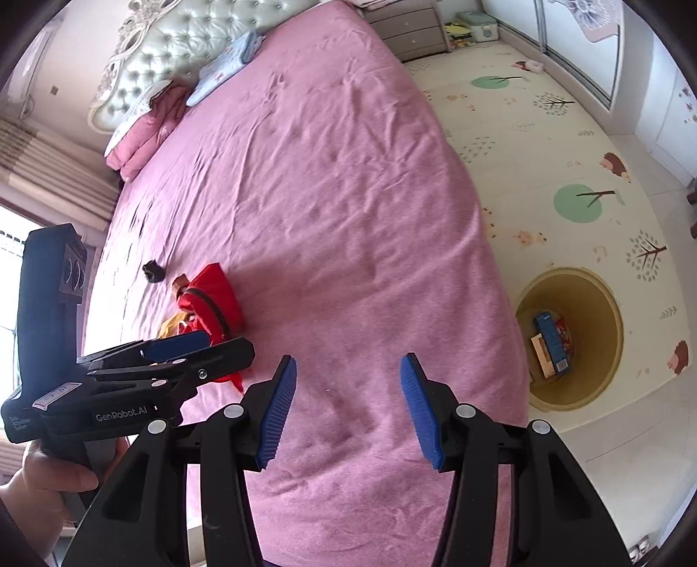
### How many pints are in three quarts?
Six pints.

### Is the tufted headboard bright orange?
No, it's a pale silvery colour.

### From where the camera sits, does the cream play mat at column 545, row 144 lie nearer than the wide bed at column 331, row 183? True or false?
False.

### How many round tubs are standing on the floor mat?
Just one.

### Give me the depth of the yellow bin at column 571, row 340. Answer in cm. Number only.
54.6

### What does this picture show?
A gripper with blue-padded jaws is held over a bed with a pink sheet, beside a patterned floor mat with a round tub on it.

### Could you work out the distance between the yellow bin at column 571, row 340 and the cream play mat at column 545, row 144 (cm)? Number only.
73.7

